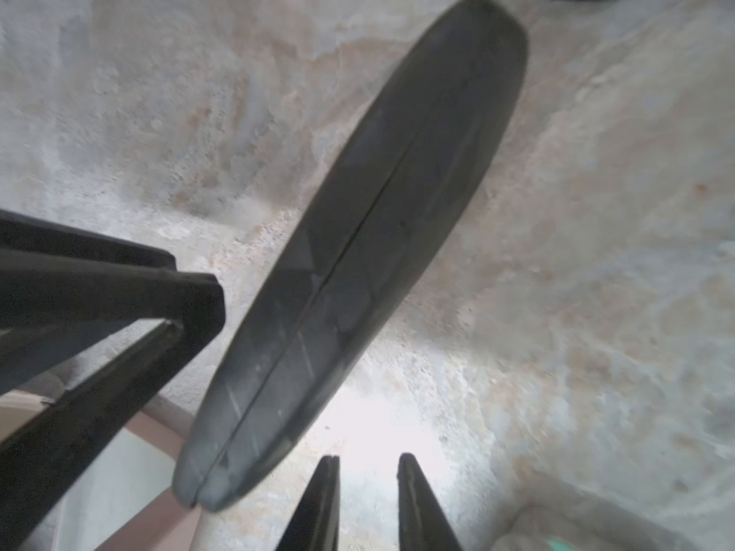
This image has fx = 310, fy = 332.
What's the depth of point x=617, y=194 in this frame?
roughly 109 mm

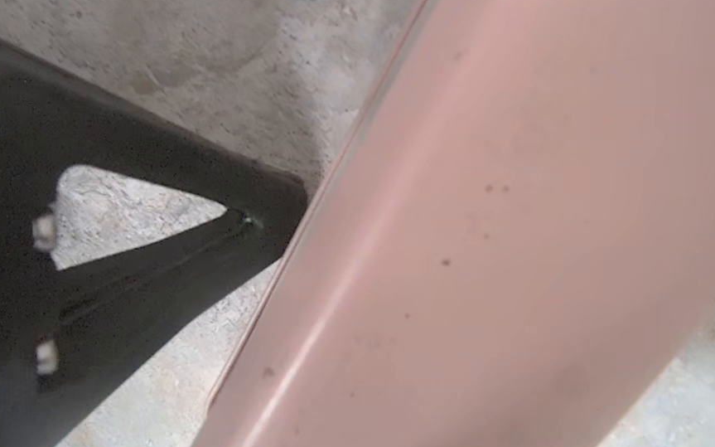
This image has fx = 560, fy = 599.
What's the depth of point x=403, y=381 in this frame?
roughly 85 mm

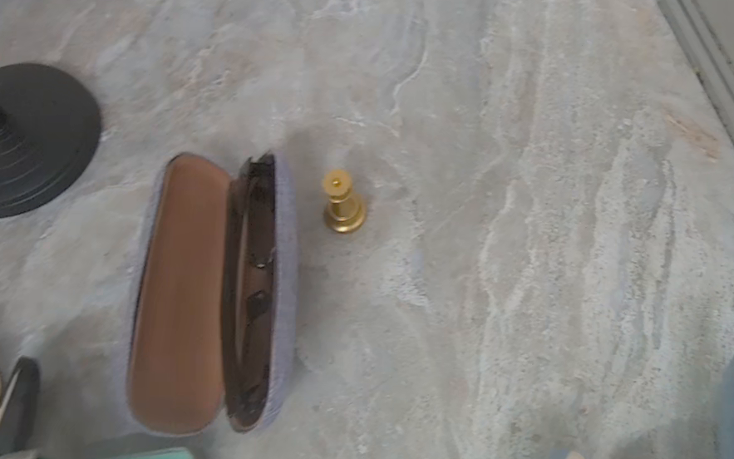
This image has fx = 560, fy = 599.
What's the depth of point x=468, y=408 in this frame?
roughly 341 mm

